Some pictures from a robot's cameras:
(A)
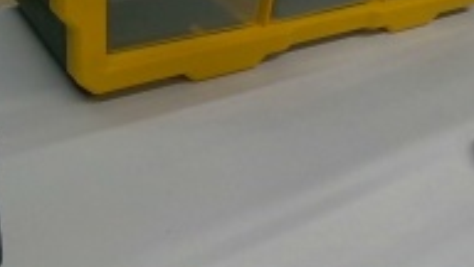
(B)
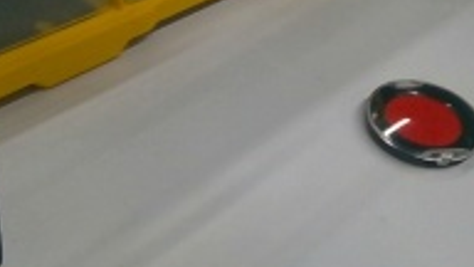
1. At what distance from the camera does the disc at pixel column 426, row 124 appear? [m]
0.290 m from the camera.
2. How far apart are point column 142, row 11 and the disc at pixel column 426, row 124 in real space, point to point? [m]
About 0.177 m, straight-line.
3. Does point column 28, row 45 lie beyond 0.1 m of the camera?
yep
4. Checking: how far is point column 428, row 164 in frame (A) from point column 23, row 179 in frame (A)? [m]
Around 0.223 m.
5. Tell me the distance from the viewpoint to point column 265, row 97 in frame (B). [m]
It's 0.312 m away.
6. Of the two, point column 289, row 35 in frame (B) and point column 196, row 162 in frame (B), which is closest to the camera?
Point column 196, row 162 in frame (B) is the nearer one.
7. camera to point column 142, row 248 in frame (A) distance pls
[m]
Estimated at 0.239 m.
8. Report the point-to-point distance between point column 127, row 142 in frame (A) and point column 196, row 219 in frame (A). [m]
Just about 0.065 m.
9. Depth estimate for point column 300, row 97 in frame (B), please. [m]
The camera is 0.314 m from point column 300, row 97 in frame (B).
